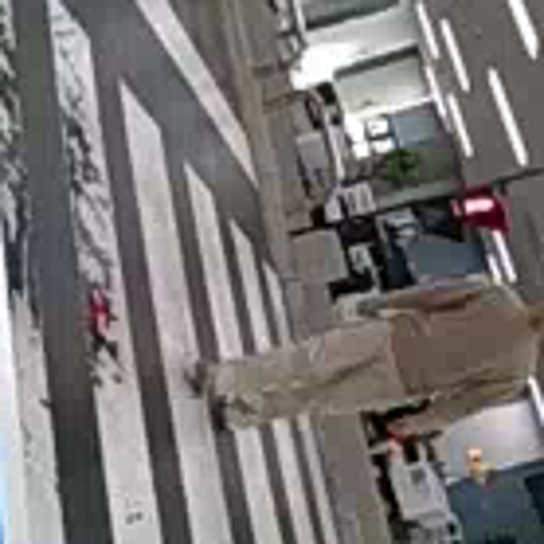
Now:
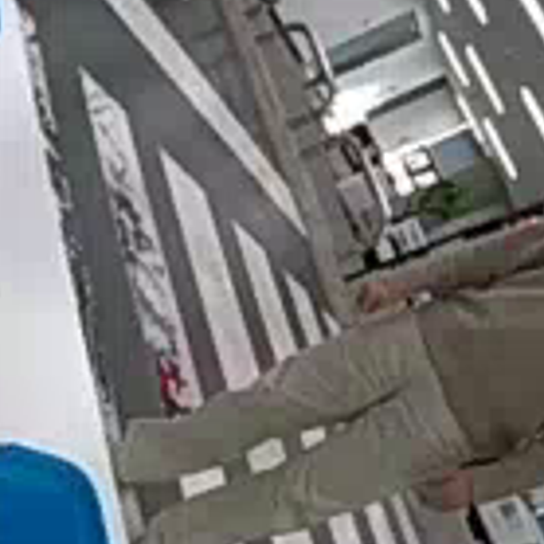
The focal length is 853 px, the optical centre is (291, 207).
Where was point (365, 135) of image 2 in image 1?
[330, 93]
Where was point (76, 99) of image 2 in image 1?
[40, 17]
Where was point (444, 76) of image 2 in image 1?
[415, 45]
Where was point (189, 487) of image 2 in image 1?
[106, 422]
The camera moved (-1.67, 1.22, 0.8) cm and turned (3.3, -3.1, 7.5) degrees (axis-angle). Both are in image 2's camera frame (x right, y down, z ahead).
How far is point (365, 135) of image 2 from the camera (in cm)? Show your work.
Match in image 1: (330, 93)
Lens distortion: small
With the camera's turn undone = (330, 93) rotated by (-3.3, 3.1, -7.5) degrees = (364, 135)
Shift in x = 364 - 365 = -1 px, too small to triangulate
Depth by eye: about 700.4 cm
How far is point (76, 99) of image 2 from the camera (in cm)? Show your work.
Match in image 1: (40, 17)
Lens distortion: small
With the camera's turn undone = (40, 17) rotated by (-3.3, 3.1, -7.5) degrees = (73, 101)
Shift in x = 73 - 76 = -3 px, too small to triangulate
Depth by eye: about 326.6 cm
